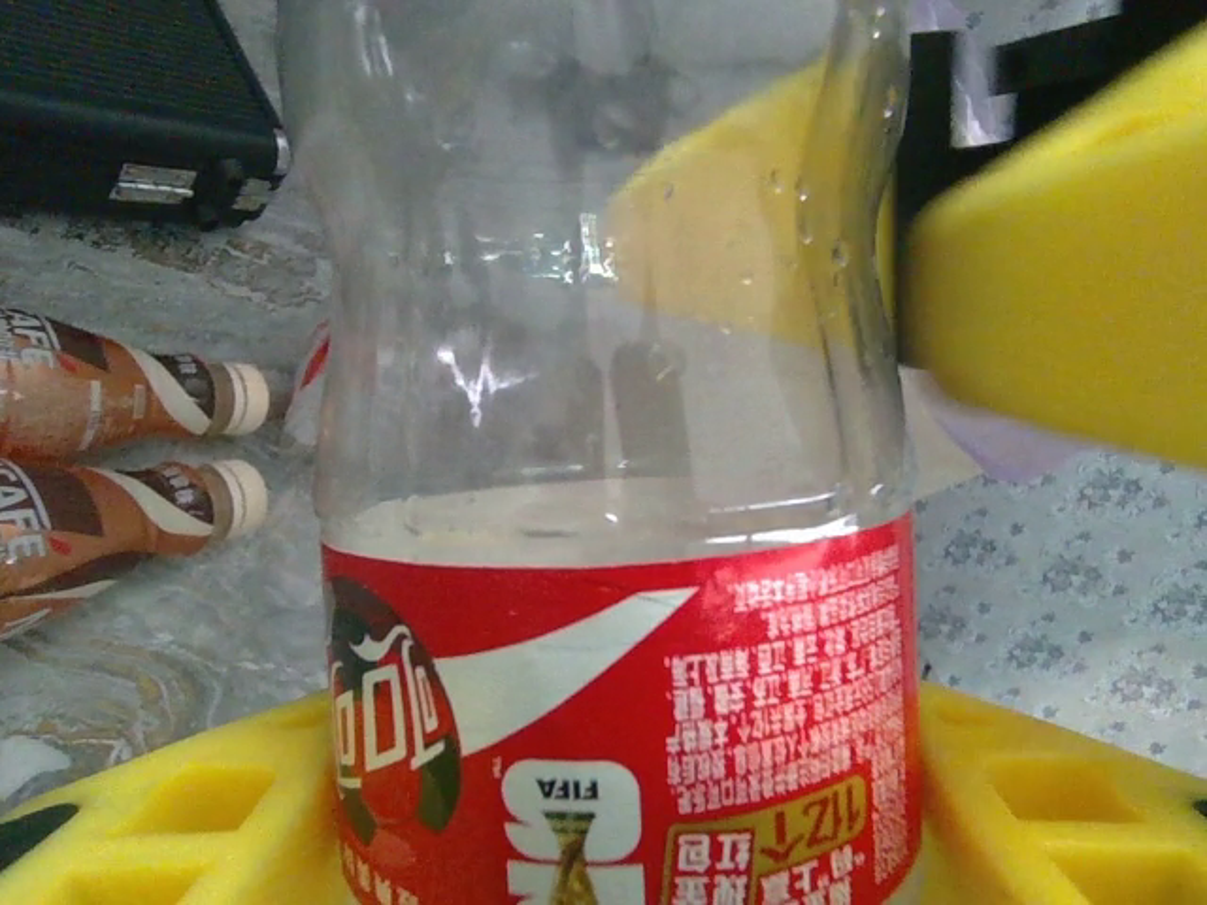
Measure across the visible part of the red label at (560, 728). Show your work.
Actual span ~ 5.2 cm
Edges: (338, 740), (918, 710)
Span in pixels = sqrt((918 - 338)**2 + (740 - 710)**2) = 581 px
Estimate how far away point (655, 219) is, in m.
0.059
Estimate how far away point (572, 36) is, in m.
0.059
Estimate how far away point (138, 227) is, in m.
0.359
